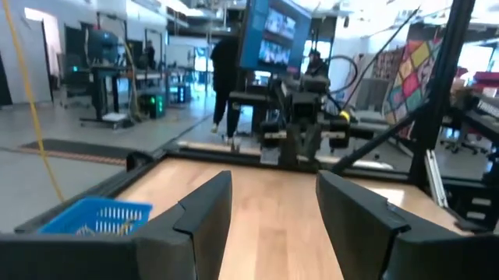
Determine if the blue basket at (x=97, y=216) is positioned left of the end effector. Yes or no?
yes
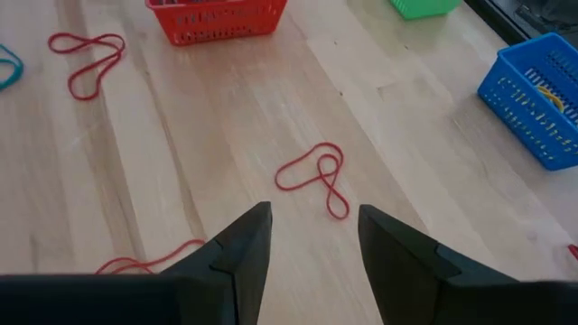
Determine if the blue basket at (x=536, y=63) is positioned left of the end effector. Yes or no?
no
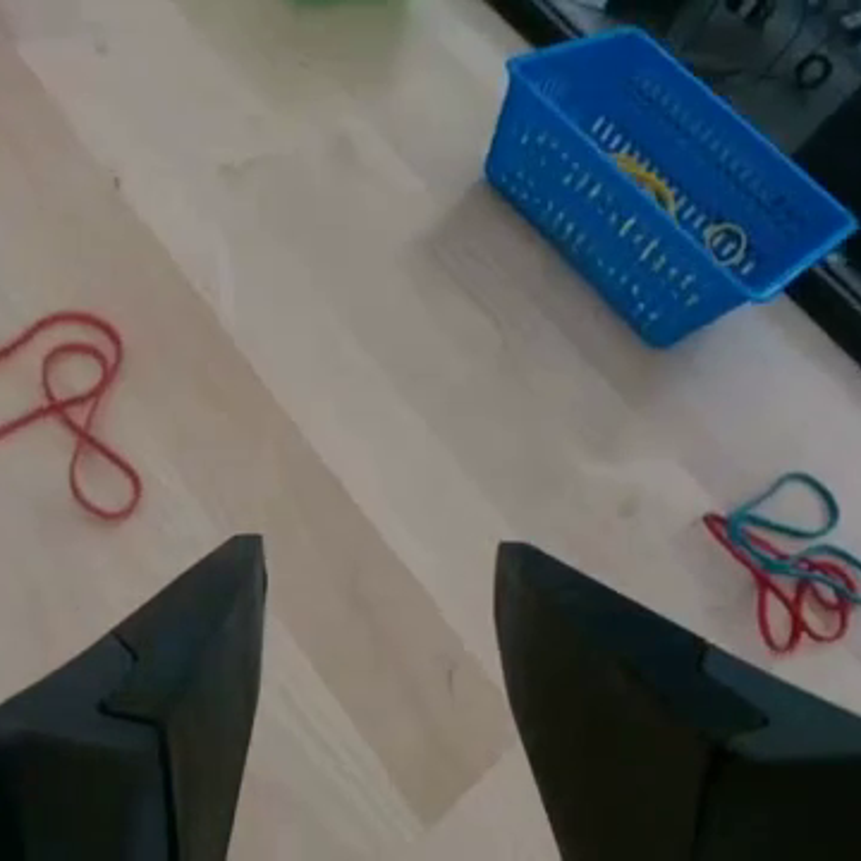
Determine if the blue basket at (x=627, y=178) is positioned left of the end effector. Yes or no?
no
